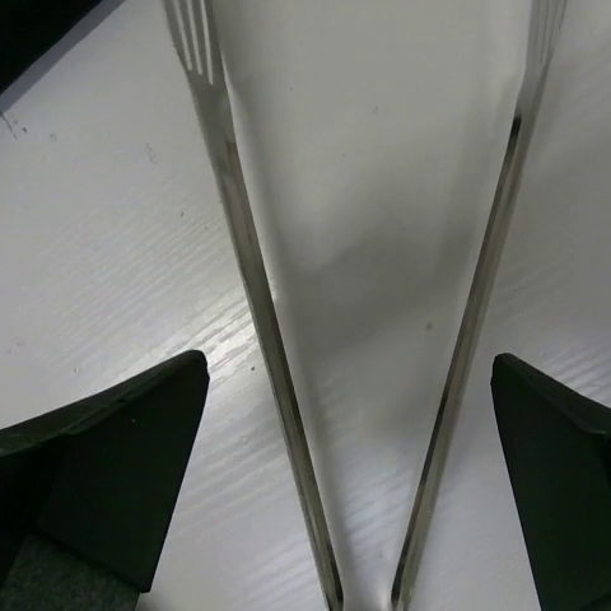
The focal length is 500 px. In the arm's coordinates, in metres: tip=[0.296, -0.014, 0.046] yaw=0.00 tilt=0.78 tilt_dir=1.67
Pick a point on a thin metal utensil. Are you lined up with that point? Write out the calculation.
Thin metal utensil: at (192, 19)
Going straight down, the gripper lands at: (362, 341)
Gap right in the picture ≈ -0.061 m
Gap up in the picture ≈ 0.118 m
Picture right, in the arm's axes = (cos(yaw), sin(yaw)) = (cos(0.00), sin(0.00)) = (1.000, 0.000)
Picture up, in the arm's axes = (-sin(yaw), cos(yaw)) = (0.000, 1.000)
Move = gap right * picture right + gap up * picture up = -0.061 * (1.000, 0.000) + 0.118 * (0.000, 1.000) = (-0.061, 0.118) m
Target = tip + move = (0.296, -0.014) + (-0.061, 0.118) = (0.235, 0.104) m
Length of the move = sqrt((-0.061)^2 + 0.118^2) = 0.133 m
Lined up (within 0.02 m)? 0.133 >= 0.02, so no
